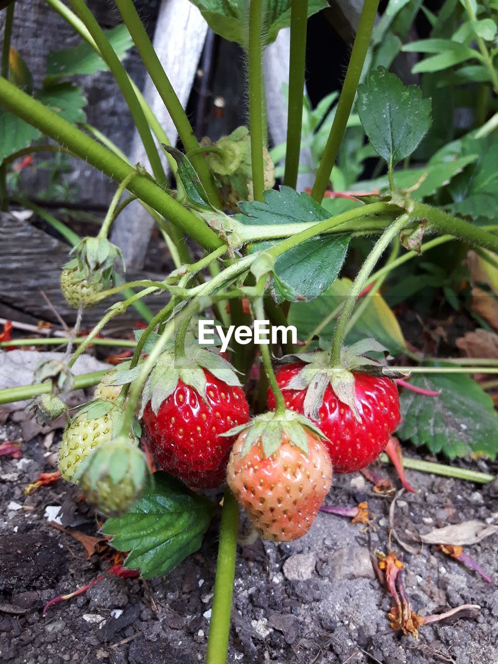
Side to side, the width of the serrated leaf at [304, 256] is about 3 centimetres.
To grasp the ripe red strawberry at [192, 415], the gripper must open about 3 centimetres.
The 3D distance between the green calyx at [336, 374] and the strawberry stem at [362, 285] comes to 3 centimetres.
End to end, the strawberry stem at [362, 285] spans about 4 centimetres.
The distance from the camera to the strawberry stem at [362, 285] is 21 centimetres.
